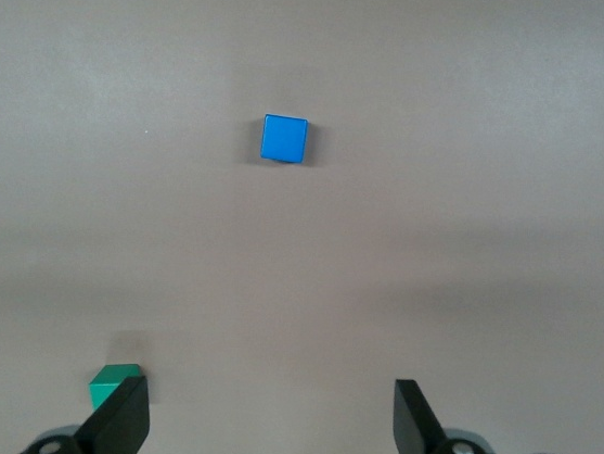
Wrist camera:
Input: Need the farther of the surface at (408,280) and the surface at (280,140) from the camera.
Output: the surface at (408,280)
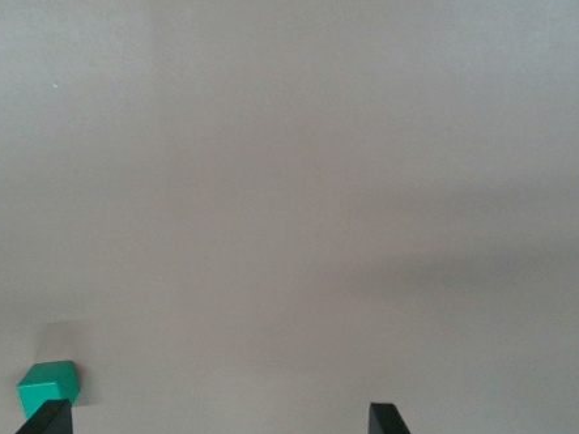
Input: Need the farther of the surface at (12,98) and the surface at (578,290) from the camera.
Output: the surface at (578,290)
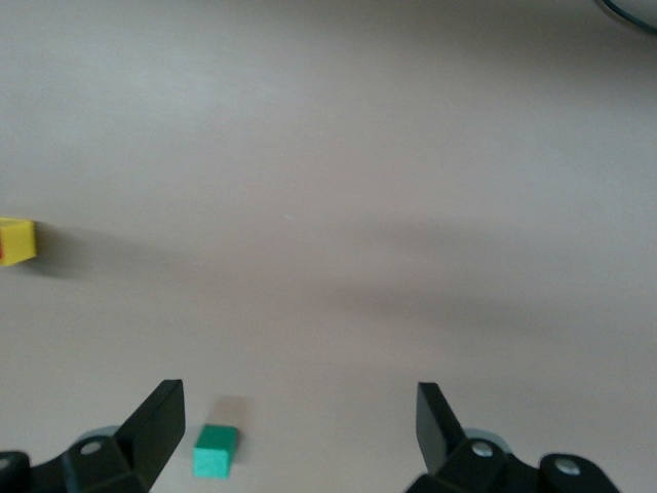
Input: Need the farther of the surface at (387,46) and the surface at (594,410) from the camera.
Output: the surface at (594,410)
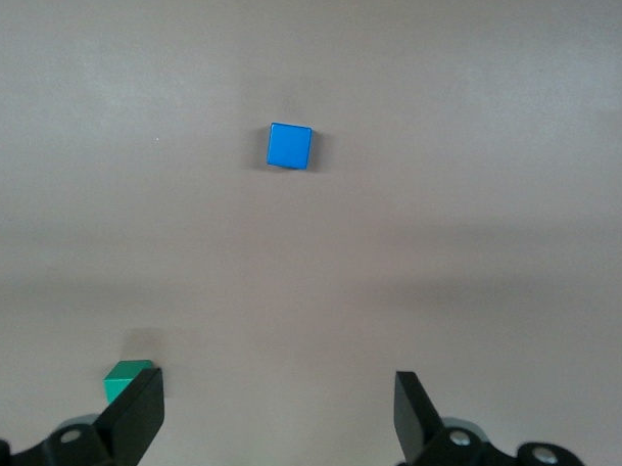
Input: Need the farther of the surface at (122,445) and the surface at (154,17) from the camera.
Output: the surface at (154,17)
